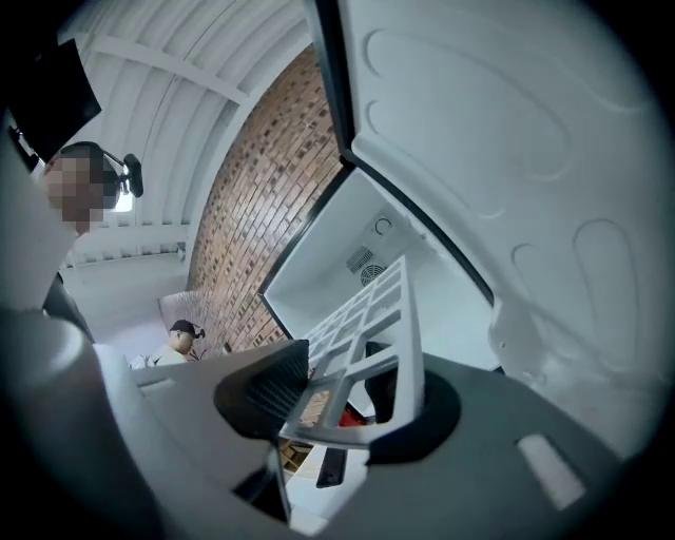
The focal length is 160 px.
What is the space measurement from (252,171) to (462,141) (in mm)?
1107

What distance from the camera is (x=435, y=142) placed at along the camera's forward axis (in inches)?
3.78

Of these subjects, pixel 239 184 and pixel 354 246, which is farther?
pixel 239 184

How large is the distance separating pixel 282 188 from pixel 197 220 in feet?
3.93

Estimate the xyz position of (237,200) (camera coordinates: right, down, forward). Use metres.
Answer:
(-0.672, -0.422, 0.937)

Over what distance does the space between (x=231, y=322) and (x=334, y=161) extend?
54.79 inches

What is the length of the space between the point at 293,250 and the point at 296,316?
19.4 cm

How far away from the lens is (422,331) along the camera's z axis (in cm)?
42.3

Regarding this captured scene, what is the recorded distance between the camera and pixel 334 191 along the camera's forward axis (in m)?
0.27

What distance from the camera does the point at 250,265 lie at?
0.94 metres

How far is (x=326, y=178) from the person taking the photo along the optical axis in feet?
2.16

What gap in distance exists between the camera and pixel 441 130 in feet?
0.27

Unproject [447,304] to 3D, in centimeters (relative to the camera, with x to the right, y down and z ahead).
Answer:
(30.4, 11.3, 38.5)

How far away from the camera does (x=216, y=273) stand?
1.16 meters

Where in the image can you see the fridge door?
(507, 158)

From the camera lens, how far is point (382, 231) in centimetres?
44.4

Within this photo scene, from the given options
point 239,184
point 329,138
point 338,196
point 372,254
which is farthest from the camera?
point 239,184

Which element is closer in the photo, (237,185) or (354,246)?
(354,246)
